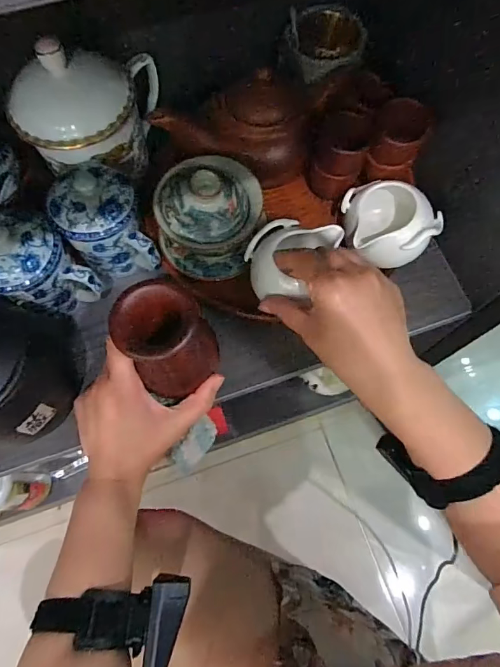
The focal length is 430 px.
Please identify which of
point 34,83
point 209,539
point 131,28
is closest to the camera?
point 34,83

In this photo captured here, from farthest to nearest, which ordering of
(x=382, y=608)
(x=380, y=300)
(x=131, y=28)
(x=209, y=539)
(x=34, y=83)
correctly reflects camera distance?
1. (x=382, y=608)
2. (x=209, y=539)
3. (x=131, y=28)
4. (x=34, y=83)
5. (x=380, y=300)

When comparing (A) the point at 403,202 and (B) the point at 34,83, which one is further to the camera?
(A) the point at 403,202

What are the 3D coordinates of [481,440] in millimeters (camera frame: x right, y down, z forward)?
(174, 81, 325)

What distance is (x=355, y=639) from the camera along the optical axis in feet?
1.515

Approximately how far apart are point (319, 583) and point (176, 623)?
22.0 cm

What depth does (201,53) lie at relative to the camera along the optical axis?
45.7 cm

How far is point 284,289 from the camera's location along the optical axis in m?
0.378

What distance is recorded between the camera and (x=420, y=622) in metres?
0.752

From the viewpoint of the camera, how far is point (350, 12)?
17.16 inches

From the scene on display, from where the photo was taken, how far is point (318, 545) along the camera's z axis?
0.812 meters

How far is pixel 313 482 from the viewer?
843 mm

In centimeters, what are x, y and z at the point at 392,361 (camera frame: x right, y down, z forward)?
(10.3, 2.1, 31.3)

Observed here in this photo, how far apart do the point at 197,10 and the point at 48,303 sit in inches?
12.96

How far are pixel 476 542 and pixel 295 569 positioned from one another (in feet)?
0.773

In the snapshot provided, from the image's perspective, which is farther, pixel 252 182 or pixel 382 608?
pixel 382 608

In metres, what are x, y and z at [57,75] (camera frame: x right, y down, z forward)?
(-0.163, -0.218, 0.365)

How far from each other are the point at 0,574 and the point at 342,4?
1017 millimetres

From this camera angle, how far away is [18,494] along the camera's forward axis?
645mm

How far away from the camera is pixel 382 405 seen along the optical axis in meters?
0.319

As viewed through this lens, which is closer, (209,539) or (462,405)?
(462,405)

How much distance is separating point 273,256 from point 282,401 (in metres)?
0.432

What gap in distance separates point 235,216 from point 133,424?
0.206 m
